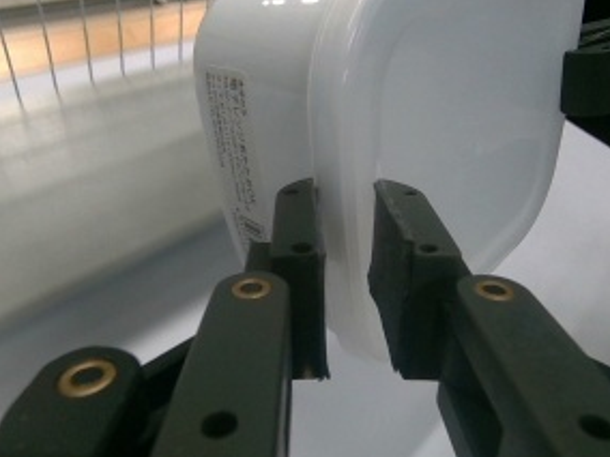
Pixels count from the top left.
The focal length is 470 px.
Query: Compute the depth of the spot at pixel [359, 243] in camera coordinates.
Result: 12.7 centimeters
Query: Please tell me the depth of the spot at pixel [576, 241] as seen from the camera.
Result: 38.0 centimeters
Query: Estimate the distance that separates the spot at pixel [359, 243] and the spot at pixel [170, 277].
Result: 17.6 centimeters
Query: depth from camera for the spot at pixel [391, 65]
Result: 12.4 centimeters
